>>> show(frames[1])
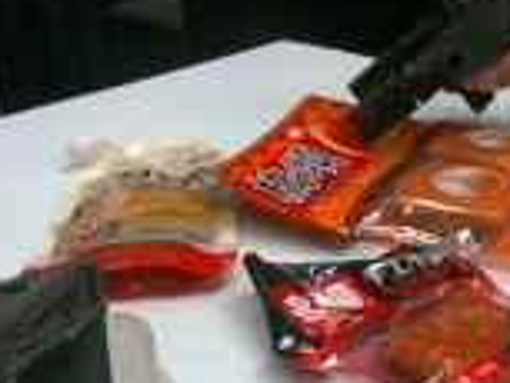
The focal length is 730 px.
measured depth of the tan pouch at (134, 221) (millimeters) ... 342
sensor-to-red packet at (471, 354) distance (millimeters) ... 226
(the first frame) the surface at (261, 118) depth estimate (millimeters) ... 536
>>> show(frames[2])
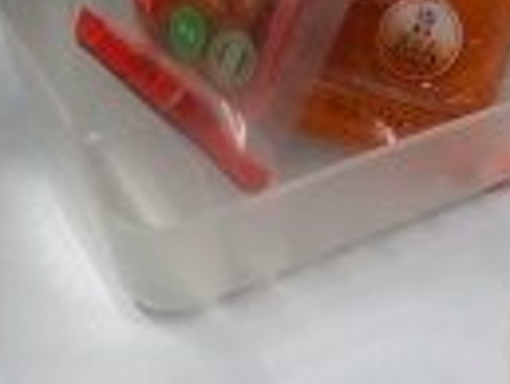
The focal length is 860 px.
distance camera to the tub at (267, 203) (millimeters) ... 301
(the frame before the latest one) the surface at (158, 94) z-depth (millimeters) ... 597
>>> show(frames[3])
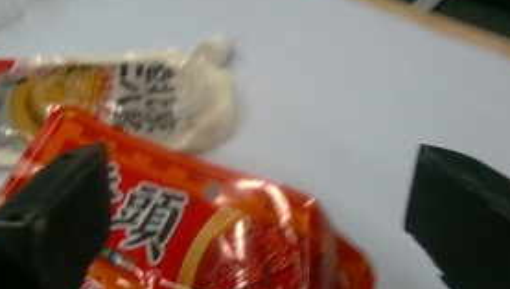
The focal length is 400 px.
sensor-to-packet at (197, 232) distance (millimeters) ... 172
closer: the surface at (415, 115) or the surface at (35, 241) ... surface at (35, 241)
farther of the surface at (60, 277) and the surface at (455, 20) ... surface at (455, 20)
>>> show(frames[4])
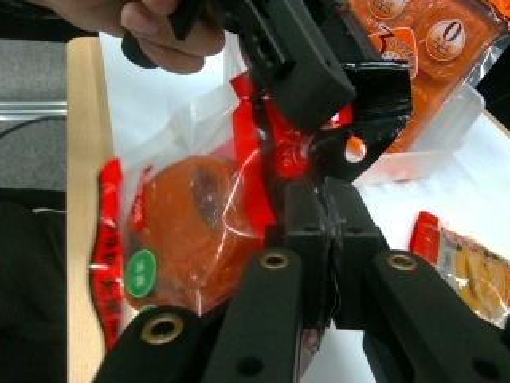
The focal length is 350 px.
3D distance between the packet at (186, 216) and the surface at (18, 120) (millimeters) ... 1385
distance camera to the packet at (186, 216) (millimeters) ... 112
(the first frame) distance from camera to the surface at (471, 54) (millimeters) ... 397
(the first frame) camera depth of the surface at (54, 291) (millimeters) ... 87
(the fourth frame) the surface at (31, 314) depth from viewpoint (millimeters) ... 266
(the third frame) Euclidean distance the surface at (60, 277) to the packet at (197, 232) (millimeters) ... 108
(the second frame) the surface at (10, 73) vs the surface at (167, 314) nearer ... surface at (167, 314)
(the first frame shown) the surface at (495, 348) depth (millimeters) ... 227
